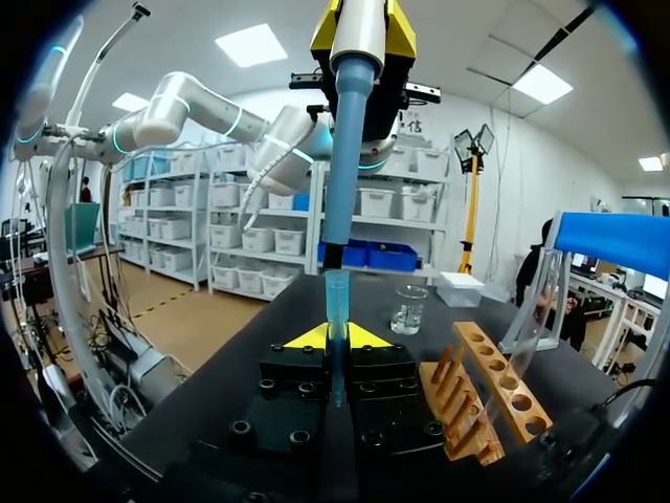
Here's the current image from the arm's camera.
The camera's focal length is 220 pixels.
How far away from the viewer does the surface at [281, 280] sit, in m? 1.98m
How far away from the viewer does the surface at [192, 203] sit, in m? 2.07m
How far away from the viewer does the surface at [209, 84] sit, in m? 2.01m
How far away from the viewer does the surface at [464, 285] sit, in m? 0.50m
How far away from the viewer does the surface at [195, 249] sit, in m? 2.11m
